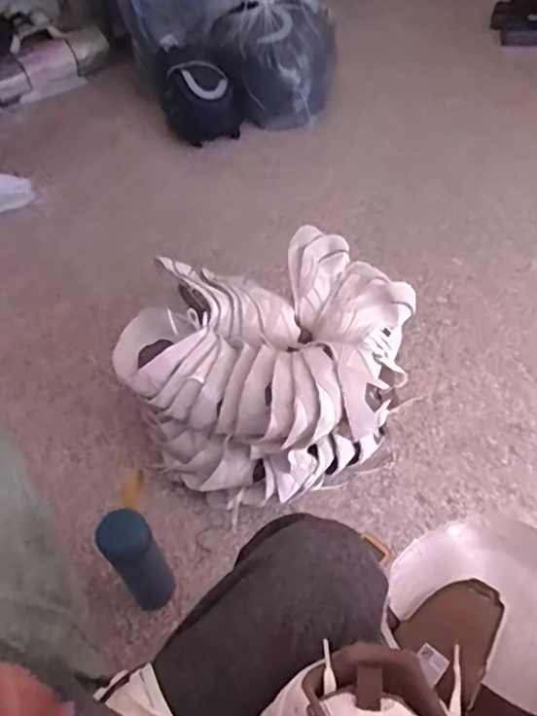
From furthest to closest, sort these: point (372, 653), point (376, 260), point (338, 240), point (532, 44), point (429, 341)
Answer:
point (532, 44) → point (376, 260) → point (429, 341) → point (338, 240) → point (372, 653)

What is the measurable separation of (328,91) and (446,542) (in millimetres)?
1422

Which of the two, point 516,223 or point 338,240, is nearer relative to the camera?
point 338,240

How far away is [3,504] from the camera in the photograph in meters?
0.531

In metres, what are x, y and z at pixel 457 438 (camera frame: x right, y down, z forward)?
(0.327, 0.139, 0.996)

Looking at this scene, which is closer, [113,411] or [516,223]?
[113,411]

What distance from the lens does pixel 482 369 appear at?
107.6 cm

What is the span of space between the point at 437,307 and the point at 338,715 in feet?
3.089

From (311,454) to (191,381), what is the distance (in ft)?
0.692

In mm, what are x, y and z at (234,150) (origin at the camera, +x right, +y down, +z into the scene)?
(-83, -515, 1428)

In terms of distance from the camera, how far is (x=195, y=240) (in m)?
1.262

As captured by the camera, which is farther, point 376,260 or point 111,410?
point 376,260

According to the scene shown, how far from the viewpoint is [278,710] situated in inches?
14.25

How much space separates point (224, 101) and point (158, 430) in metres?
1.013

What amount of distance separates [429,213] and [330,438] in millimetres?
691

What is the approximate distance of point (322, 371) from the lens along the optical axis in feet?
2.570

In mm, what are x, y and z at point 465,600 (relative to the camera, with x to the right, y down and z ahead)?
(169, 208, 494)

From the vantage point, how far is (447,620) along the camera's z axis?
486mm

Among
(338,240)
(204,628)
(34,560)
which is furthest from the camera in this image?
(338,240)

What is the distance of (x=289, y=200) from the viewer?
1.294 metres

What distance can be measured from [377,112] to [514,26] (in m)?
0.655

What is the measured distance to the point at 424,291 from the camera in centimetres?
119.9

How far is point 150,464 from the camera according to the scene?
38.47 inches
